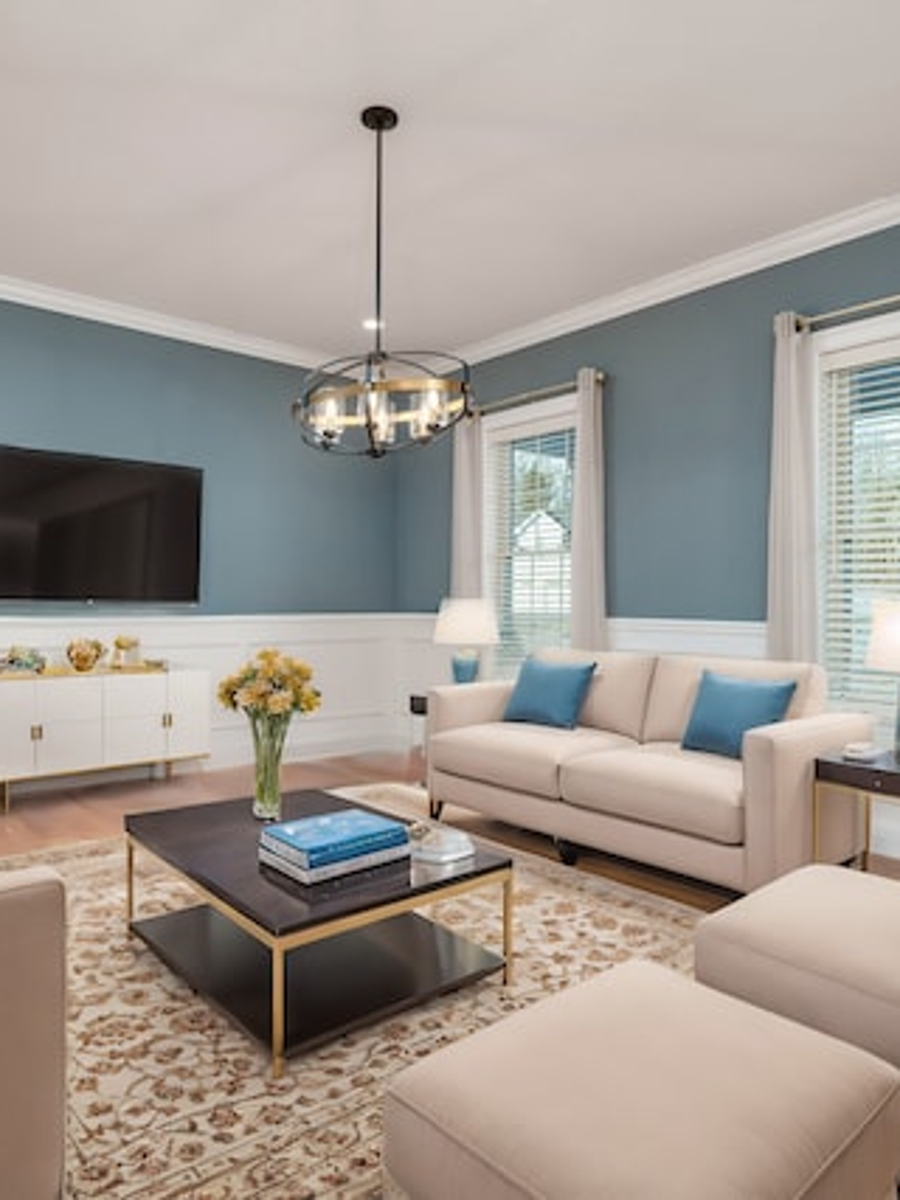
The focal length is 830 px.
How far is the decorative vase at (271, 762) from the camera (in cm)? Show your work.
Edge pixels: (270, 714), (270, 822)
Real size ≈ 35.4 cm
Size in pixels = 822 − 714 = 108 px
Depth = focal length × real size / size in pixels = 830 × 35.4 / 108 = 272.1 cm
